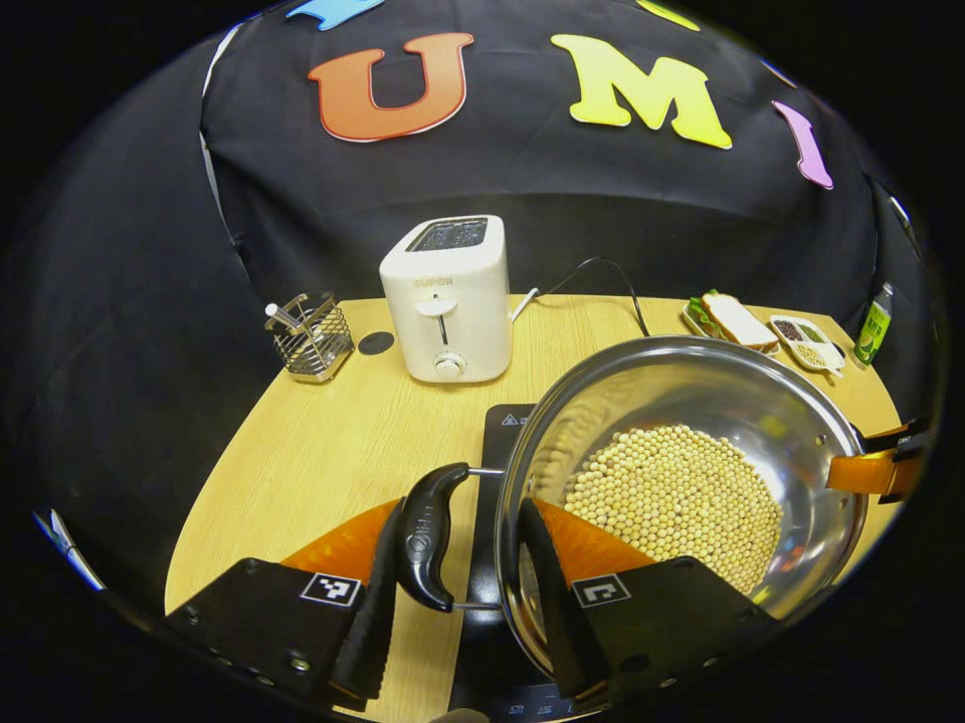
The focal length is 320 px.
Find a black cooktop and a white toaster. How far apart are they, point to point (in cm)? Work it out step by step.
Black cooktop: pixel (505, 426), depth ≈ 24.6 cm
White toaster: pixel (447, 297), depth ≈ 27.0 cm
Difference in the image plane ≈ 12.9 cm
Depth difference = 27.0 - 24.6 = 2.4 cm
Straight-line distance = sqrt(difference in the image plane^2 + depth difference^2) = sqrt(12.9^2 + 2.4^2) = 13.1 cm
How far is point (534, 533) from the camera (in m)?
0.103
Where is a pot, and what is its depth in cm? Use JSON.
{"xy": [741, 403], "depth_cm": 18.8}
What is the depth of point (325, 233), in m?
0.495
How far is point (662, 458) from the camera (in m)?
0.192
